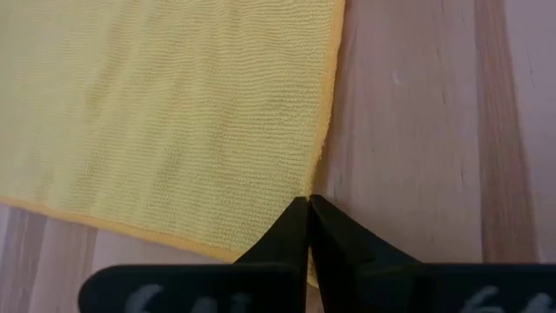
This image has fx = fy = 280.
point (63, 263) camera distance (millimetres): 164
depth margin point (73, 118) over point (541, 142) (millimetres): 74
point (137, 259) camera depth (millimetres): 145
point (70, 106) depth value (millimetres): 178
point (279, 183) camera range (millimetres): 123
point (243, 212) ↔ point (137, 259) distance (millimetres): 67
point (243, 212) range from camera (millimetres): 125
